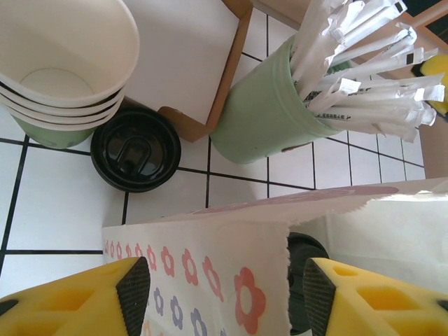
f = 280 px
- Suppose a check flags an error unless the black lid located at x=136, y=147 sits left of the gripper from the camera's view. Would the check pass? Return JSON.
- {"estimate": "yes"}
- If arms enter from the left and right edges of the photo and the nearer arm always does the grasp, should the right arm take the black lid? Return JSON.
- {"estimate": "no"}
